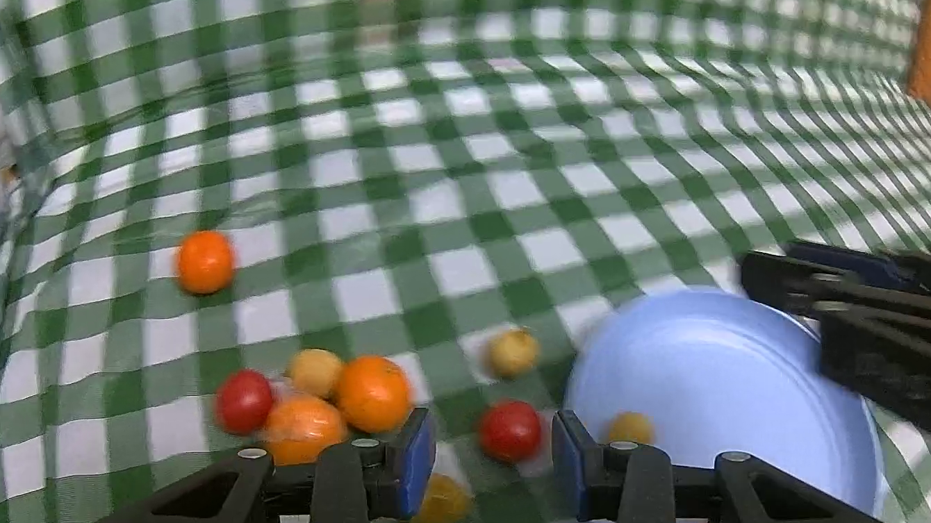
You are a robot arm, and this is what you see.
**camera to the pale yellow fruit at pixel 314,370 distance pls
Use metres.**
From the lens, the pale yellow fruit at pixel 314,370 is about 0.247 metres away.

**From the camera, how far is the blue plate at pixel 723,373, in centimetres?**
Relative to the camera, the blue plate at pixel 723,373 sits at a depth of 29.4 centimetres.

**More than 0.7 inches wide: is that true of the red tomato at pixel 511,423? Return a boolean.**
true

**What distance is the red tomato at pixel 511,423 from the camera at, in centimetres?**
The distance from the camera to the red tomato at pixel 511,423 is 24.3 centimetres.

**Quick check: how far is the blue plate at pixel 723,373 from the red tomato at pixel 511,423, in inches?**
Measured point to point, the blue plate at pixel 723,373 and the red tomato at pixel 511,423 are 5.6 inches apart.

